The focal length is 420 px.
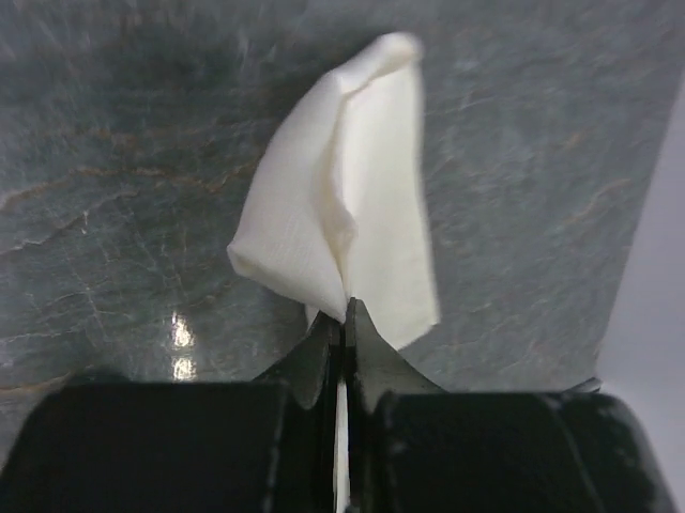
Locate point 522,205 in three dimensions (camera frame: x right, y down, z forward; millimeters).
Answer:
(185, -56, 444)

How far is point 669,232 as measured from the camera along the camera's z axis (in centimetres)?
64.3

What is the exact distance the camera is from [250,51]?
9.30 inches

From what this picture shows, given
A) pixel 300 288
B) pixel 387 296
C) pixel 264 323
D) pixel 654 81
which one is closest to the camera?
pixel 300 288

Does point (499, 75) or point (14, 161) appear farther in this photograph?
point (499, 75)

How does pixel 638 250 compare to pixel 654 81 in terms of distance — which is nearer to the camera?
pixel 654 81

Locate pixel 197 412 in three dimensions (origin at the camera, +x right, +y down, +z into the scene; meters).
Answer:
(-0.012, 0.012, 0.033)

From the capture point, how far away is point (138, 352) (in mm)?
246

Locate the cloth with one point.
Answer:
(354, 214)

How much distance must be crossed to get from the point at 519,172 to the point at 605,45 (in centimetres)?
18.5

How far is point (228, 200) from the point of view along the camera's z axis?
0.829 feet

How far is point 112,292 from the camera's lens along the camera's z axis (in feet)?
0.750

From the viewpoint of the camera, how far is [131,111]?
21.0cm

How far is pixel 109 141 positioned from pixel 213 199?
0.199 feet

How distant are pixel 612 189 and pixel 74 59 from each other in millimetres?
612

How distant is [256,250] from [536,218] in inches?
15.61

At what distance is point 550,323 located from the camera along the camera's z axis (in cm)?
56.4

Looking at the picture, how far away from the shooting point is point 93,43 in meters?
0.193
